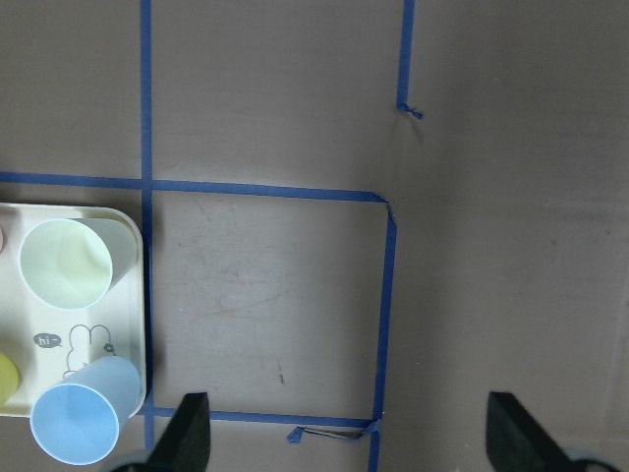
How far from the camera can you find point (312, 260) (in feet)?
1.484

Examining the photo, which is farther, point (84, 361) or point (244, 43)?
point (84, 361)

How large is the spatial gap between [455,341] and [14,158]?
0.471m

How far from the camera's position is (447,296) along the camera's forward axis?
458 millimetres

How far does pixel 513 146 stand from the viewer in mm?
434

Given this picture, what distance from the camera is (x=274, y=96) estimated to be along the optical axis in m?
0.427

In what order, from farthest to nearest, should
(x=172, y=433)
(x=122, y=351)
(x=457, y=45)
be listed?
(x=122, y=351)
(x=457, y=45)
(x=172, y=433)

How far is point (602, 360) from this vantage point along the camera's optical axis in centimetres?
46.9

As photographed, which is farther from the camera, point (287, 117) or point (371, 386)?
point (371, 386)

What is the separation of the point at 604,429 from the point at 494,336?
0.162 metres

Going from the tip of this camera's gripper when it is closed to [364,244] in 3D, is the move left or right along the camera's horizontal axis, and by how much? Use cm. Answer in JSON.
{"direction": "right", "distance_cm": 3.4}

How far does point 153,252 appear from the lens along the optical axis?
1.486 feet

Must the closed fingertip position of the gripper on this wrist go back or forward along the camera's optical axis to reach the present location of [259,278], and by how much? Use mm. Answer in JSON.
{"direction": "forward", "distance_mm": 296}

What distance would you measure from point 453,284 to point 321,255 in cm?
13.5

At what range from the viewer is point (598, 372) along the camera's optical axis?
471 millimetres

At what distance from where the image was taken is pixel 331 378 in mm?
473

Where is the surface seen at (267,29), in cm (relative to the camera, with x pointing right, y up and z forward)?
(-4.5, 19.1, 41.8)

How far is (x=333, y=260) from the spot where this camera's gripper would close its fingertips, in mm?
294

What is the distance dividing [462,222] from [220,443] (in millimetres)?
341

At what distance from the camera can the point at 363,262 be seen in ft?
1.485

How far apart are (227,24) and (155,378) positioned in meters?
0.357

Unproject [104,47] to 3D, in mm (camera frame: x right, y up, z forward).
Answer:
(-196, 176, 420)

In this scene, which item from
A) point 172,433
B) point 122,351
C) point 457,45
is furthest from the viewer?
point 122,351

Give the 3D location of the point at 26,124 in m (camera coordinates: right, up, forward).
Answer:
(-0.277, 0.108, 0.432)

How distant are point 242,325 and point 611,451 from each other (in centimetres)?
41.7

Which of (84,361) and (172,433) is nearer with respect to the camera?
(172,433)

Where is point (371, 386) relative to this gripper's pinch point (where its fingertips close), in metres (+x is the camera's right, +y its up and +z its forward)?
(0.044, -0.097, 0.314)
